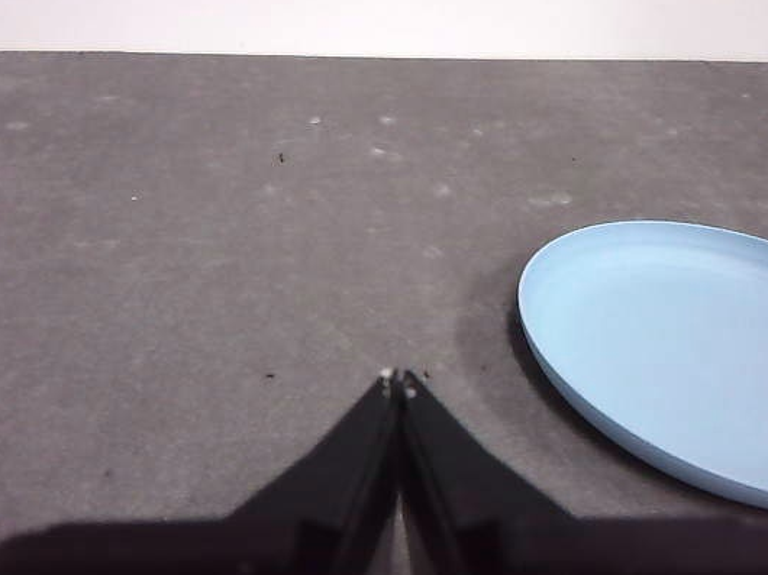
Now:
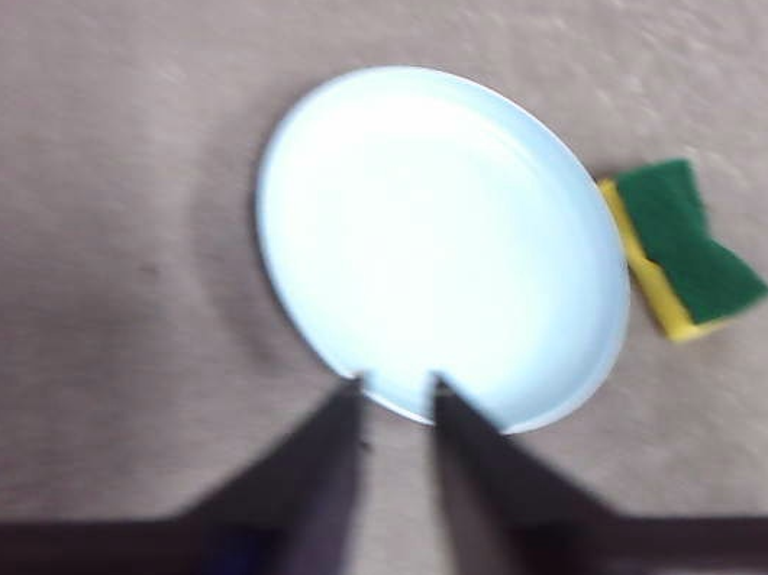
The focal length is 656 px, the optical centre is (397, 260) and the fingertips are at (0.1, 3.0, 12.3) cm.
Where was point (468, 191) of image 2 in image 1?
[732, 316]
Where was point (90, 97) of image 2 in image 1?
[371, 269]
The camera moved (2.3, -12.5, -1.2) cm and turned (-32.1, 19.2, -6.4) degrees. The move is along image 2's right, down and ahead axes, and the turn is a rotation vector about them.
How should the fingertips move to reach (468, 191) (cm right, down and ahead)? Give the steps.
Match in image 1: (732, 316)
Lens distortion: small
Without the rotation = (732, 316) rotated by (32.1, -19.2, 6.4) degrees = (515, -38)
Parallax in y = -38 - 191 = -229 px
Pixels from centre = -38 - 260 = -298 px
Depth = (focal length * move down - pixels from centre * move ahead) / parallax = (656 * (-12.5) - (-298) * (-1.2)) / (-229) = (-8200 - 357.6) / (-229) = -8557.6 / (-229) = 37.4 cm
Right of the camera = (x - centre x) * depth / focal length = (468 - 397) * 37.4 / 656 = 4.0 cm
Down from the camera = (y - centre y) * depth / focal length = (191 - 260) * 37.4 / 656 = -3.9 cm
From the fingertips = (right, down, depth) - fingertips = (4.0, -3.9, 37.4) - (0.1, 3.0, 12.3) = (3.9, -6.9, 25.1) cm
Between the fingers? no
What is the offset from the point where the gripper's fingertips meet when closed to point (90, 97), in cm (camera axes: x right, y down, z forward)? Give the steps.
Match in image 1: (371, 269)
Lens distortion: small
Without the rotation = (371, 269) rotated by (32.1, -19.2, 6.4) degrees = (130, -179)
Parallax in y = -179 - 97 = -276 px
Pixels from centre = -179 - 260 = -439 px
Depth = (focal length * move down - pixels from centre * move ahead) / parallax = (656 * (-12.5) - (-439) * (-1.2)) / (-276) = (-8200 - 526.8) / (-276) = -8726.8 / (-276) = 31.6 cm
Right of the camera = (x - centre x) * depth / focal length = (90 - 397) * 31.6 / 656 = -14.8 cm
Down from the camera = (y - centre y) * depth / focal length = (97 - 260) * 31.6 / 656 = -7.9 cm
From the fingertips = (right, down, depth) - fingertips = (-14.8, -7.9, 31.6) - (0.1, 3.0, 12.3) = (-14.9, -10.9, 19.3) cm
Between the fingers? no
